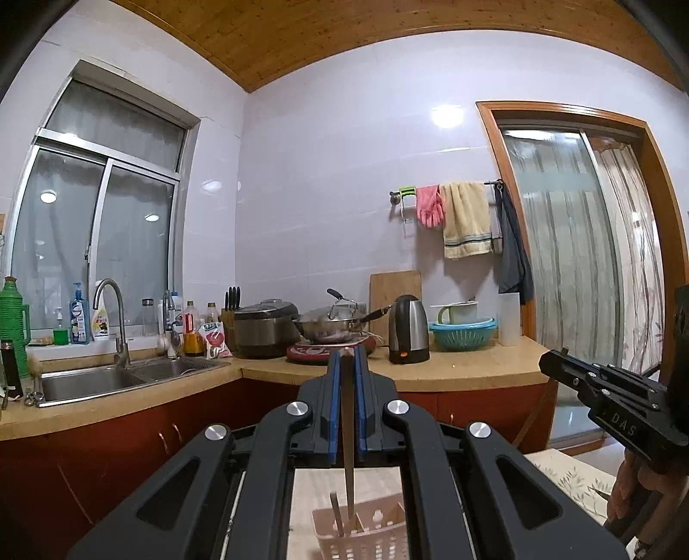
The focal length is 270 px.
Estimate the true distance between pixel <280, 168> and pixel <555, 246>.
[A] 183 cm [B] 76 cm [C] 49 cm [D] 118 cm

A

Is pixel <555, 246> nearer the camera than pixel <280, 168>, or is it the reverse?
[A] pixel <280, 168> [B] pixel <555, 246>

B

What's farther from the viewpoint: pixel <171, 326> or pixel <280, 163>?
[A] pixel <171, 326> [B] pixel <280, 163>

B

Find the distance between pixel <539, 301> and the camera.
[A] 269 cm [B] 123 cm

B

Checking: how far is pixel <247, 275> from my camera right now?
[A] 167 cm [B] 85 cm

A

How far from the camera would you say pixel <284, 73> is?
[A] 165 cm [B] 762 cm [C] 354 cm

A

